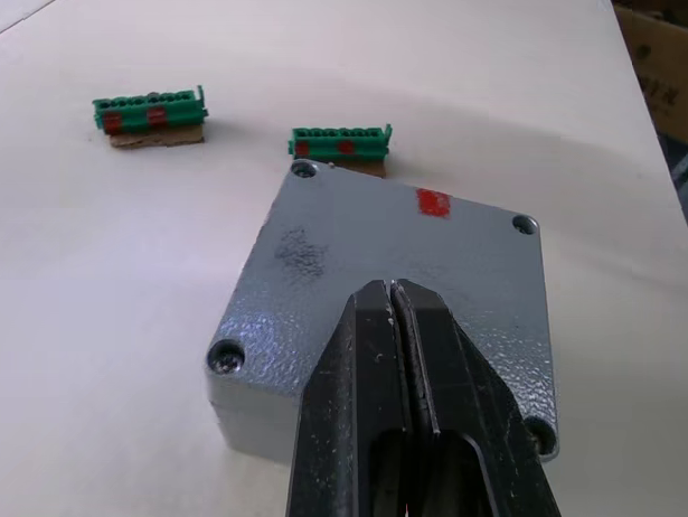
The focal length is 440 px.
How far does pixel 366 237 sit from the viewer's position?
0.119m

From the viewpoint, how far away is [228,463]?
0.434 ft

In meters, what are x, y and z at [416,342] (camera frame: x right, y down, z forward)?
(0.012, 0.014, 0.073)

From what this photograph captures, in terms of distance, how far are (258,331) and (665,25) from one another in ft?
4.389

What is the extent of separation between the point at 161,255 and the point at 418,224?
10.5 cm

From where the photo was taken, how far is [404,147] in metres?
0.237

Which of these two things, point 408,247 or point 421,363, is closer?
point 421,363

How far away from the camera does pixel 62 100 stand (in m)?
0.219

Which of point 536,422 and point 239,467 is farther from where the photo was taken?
point 239,467

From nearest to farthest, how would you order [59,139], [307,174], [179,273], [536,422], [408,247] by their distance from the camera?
1. [536,422]
2. [408,247]
3. [307,174]
4. [179,273]
5. [59,139]

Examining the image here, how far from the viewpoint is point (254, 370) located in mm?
97

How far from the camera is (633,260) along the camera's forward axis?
0.699 feet

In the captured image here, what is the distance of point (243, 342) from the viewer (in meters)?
0.101

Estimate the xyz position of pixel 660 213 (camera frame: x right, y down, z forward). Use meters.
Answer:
(0.173, -0.025, 0.239)

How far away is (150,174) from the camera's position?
200mm

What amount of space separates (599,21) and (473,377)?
0.442 metres

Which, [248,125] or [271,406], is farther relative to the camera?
[248,125]

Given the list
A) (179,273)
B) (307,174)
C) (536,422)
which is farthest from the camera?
(179,273)

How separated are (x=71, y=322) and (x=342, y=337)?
0.118 m

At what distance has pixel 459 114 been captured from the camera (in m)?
0.264

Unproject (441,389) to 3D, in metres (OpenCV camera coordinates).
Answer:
(0.014, 0.019, 0.063)

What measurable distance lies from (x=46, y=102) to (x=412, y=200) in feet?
0.645
